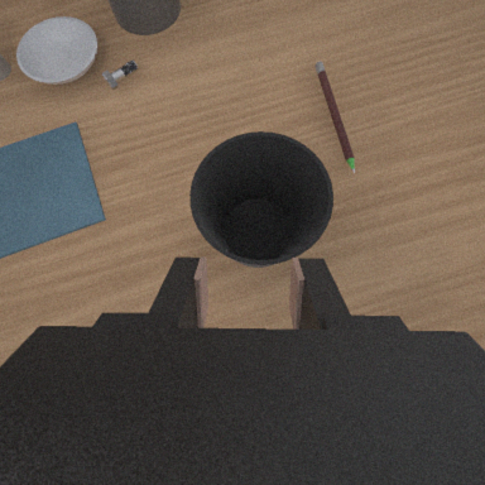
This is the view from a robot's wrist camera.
the pen seen at [335, 115] ahead of fingertips along the gripper's axis: 224 millimetres
left-right and up-down from the gripper axis to the bowl seen at [57, 51]: left 200 millimetres; up 114 millimetres
gripper move toward the bolt seen at [119, 75]: left 128 millimetres; up 89 millimetres; forward 248 millimetres
range to the tile seen at [33, 191] from gripper tips: 267 millimetres
the cup seen at [262, 198] approach depth from fingertips: 175 millimetres
